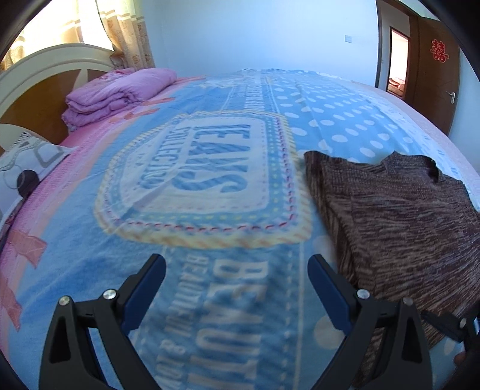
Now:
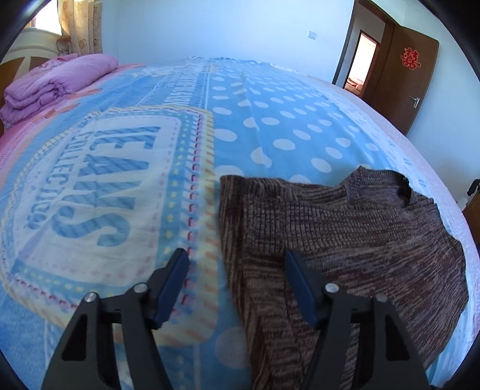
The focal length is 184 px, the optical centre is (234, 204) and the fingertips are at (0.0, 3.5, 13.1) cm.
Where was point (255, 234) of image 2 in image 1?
[330, 181]
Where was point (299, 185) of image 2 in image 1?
[352, 163]
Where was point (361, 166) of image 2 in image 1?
[395, 151]
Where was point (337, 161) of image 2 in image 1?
[379, 150]
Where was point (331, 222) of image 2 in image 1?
[375, 181]
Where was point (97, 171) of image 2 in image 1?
[206, 152]
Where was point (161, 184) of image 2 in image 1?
[264, 158]
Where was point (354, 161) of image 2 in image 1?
[392, 150]
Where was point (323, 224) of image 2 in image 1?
[370, 181]
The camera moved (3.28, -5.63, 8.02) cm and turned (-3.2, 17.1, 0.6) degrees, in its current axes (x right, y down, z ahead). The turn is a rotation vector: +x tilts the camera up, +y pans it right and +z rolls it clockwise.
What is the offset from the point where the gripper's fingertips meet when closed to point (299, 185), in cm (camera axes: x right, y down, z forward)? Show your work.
In image 1: (352, 163)
Lens distortion: too large to triangulate
Depth by eye ≈ 18.0 cm
Right of the camera ≈ 6.7 cm
Down from the camera ≈ -2.0 cm
From the fingertips = (right, down, depth) - fingertips = (6.7, -2.0, 18.0) - (0.0, 3.5, 13.1) = (6.7, -5.5, 4.9) cm
Would the fingertips close on that exact spot? no
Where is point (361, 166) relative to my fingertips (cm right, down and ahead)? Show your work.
In image 1: (395, 151)
Lens distortion: too large to triangulate
Depth by eye ≈ 19.9 cm
Right of the camera ≈ 16.8 cm
Down from the camera ≈ -5.1 cm
From the fingertips = (right, down, depth) - fingertips = (16.8, -5.1, 19.9) - (0.0, 3.5, 13.1) = (16.8, -8.6, 6.8) cm
Would the fingertips close on that exact spot? no
